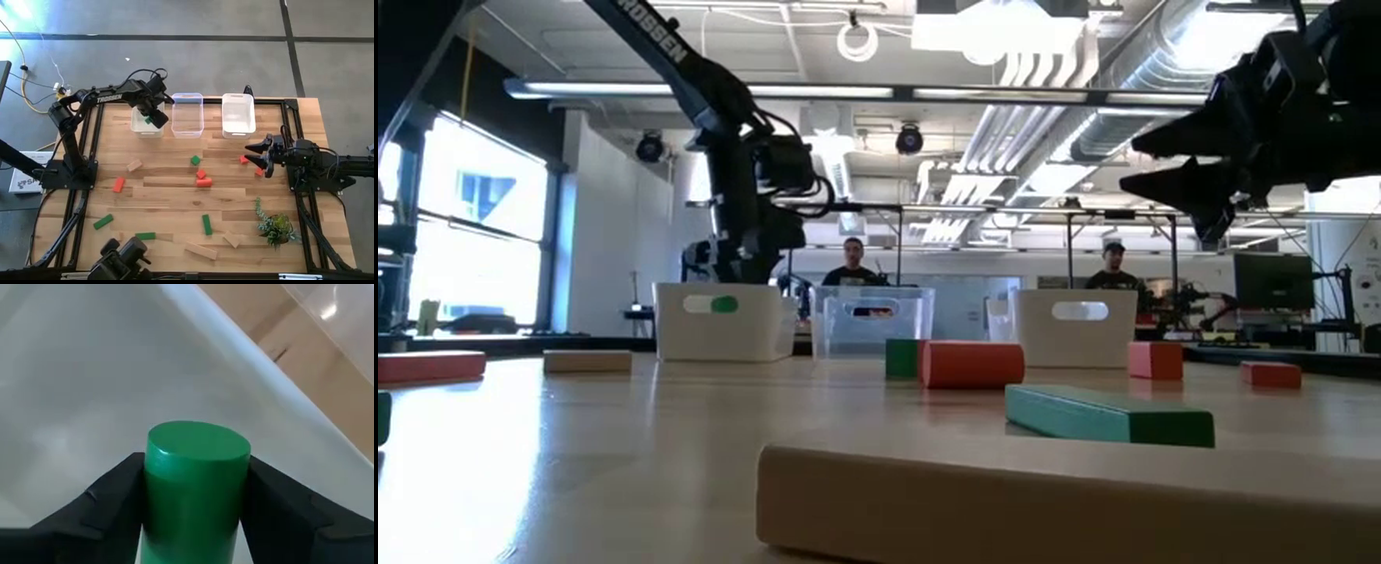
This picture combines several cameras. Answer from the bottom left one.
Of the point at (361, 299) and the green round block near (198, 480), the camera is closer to the green round block near (198, 480).
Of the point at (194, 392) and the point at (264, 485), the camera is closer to the point at (264, 485).
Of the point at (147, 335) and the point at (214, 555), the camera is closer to the point at (214, 555).
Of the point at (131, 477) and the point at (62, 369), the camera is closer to the point at (131, 477).
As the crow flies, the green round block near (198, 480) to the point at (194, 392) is 8.0 cm.
